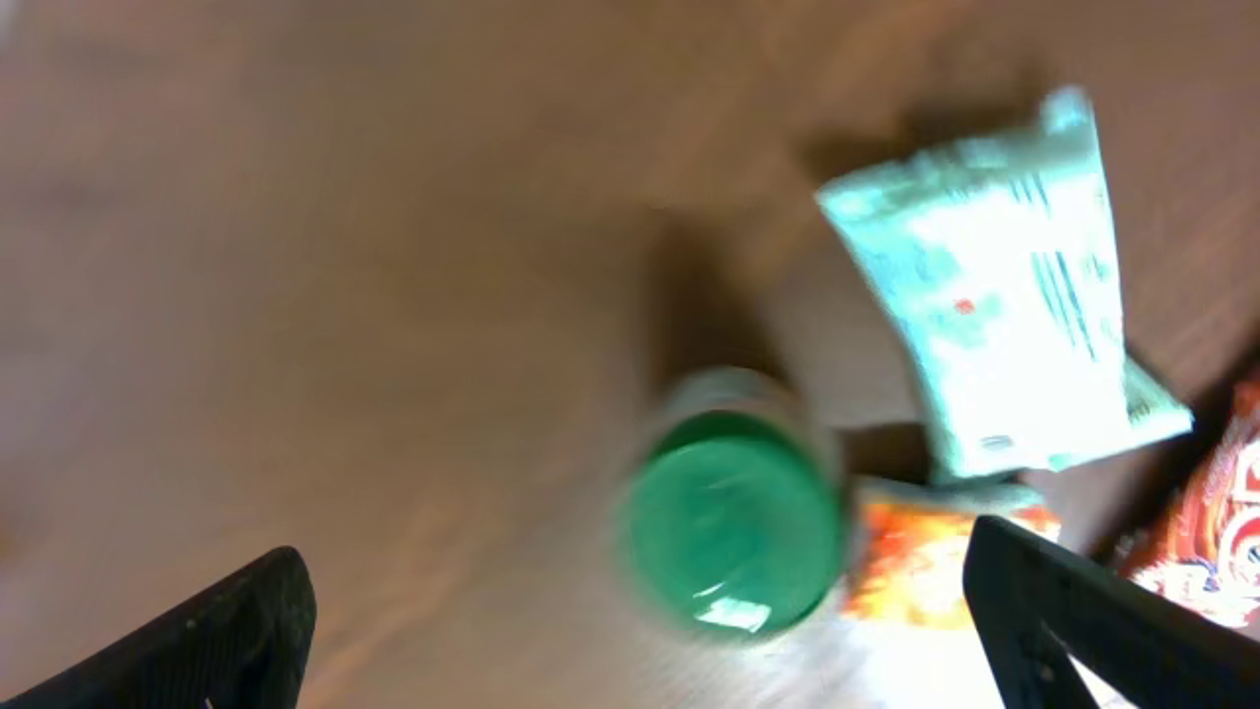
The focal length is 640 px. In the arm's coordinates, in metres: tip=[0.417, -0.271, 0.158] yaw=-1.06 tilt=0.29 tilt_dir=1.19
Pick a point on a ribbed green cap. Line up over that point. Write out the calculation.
Ribbed green cap: at (733, 542)
Spot straight below the gripper: (705, 352)
Error right in the picture ≈ 0.016 m
Error up in the picture ≈ -0.040 m
Picture right, in the arm's axes = (cos(yaw), sin(yaw)) = (cos(-1.06), sin(-1.06)) = (0.489, -0.872)
Picture up, in the arm's axes = (-sin(yaw), cos(yaw)) = (0.872, 0.489)
Move = error right · picture right + error up · picture up = 0.016 · (0.489, -0.872) + (-0.040) · (0.872, 0.489) = (-0.027, -0.034) m
Goal = tip + move = (0.417, -0.271) + (-0.027, -0.034) = (0.390, -0.305) m
Distance to move = √((-0.027)² + (-0.034)²) = 0.043 m
Lined up before moving (within 0.02 m)? 0.043 ≥ 0.02, so no
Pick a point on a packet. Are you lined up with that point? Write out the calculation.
Packet: at (977, 235)
Spot straight below the gripper: (705, 352)
Error right in the picture ≈ 0.087 m
Error up in the picture ≈ 0.050 m
Picture right, in the arm's axes = (cos(yaw), sin(yaw)) = (cos(-1.06), sin(-1.06)) = (0.489, -0.872)
Picture up, in the arm's axes = (-sin(yaw), cos(yaw)) = (0.872, 0.489)
Move = error right · picture right + error up · picture up = 0.087 · (0.489, -0.872) + 0.050 · (0.872, 0.489) = (0.086, -0.051) m
Goal = tip + move = (0.417, -0.271) + (0.086, -0.051) = (0.503, -0.322) m
Distance to move = √(0.086² + (-0.051)²) = 0.100 m
Lined up (within 0.02 m)? 0.100 ≥ 0.02, so no
